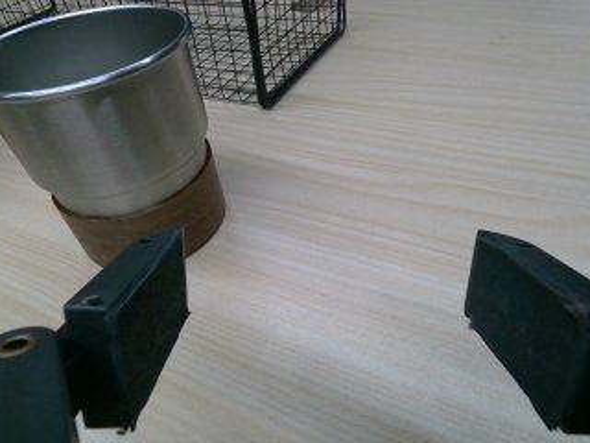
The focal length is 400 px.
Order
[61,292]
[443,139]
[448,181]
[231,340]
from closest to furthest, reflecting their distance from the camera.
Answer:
[231,340] < [61,292] < [448,181] < [443,139]

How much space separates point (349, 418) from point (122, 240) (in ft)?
0.34

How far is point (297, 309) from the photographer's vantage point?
151 millimetres

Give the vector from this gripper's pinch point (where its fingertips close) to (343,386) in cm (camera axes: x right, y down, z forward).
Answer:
(0.9, 4.7, 1.7)

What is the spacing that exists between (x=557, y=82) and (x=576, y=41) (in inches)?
2.85

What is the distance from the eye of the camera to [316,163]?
216mm

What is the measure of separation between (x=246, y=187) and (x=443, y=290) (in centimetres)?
10.7

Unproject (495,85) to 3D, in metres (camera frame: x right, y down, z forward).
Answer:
(0.130, -0.088, 0.261)

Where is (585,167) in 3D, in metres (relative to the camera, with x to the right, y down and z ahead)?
(0.142, -0.027, 0.198)

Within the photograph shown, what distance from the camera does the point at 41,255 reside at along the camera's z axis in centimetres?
18.2

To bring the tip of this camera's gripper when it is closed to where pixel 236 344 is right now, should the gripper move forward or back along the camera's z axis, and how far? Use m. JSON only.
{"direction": "forward", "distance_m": 0.030}

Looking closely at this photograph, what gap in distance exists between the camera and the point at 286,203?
19.5cm

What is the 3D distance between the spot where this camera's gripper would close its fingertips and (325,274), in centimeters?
5.2

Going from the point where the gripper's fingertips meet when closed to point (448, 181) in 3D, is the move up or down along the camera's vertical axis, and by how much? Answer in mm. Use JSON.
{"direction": "up", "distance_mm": 26}

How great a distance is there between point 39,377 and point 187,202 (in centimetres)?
11.1

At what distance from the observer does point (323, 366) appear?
0.442 ft

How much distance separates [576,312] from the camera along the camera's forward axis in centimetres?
6.4

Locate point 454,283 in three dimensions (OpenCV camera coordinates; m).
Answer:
(0.061, 0.024, 0.155)

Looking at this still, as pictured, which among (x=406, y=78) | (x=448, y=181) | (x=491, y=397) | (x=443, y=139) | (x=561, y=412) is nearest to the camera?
(x=561, y=412)

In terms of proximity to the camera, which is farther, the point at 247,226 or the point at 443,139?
the point at 443,139

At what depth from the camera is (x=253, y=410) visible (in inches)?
4.96

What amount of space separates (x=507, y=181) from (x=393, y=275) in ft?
0.27

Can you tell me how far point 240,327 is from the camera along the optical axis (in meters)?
0.15

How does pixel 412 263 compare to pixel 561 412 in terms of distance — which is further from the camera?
pixel 412 263

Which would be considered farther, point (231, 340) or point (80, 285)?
point (80, 285)

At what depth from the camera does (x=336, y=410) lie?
12.4 cm

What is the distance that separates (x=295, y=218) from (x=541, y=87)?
0.19m
